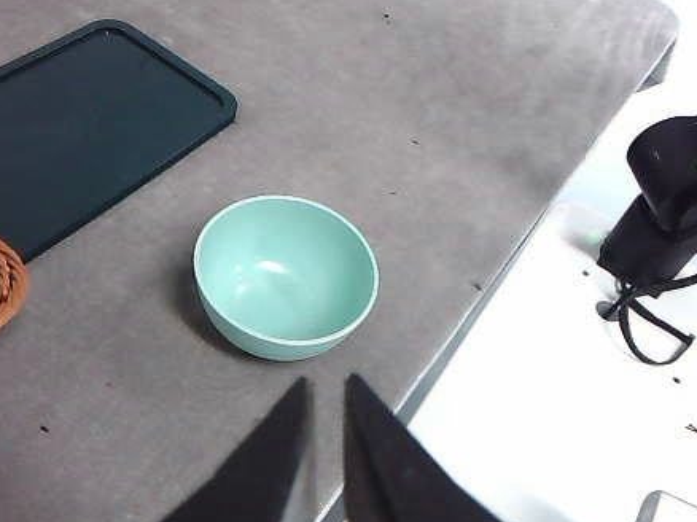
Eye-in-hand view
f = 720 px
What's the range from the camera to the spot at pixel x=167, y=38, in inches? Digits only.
26.2

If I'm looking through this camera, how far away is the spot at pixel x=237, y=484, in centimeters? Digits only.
8.8

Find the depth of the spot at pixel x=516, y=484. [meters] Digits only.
0.474

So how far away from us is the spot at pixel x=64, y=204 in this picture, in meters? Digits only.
0.514

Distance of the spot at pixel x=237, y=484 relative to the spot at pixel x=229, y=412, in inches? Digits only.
14.8

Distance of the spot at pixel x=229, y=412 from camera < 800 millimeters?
Yes.

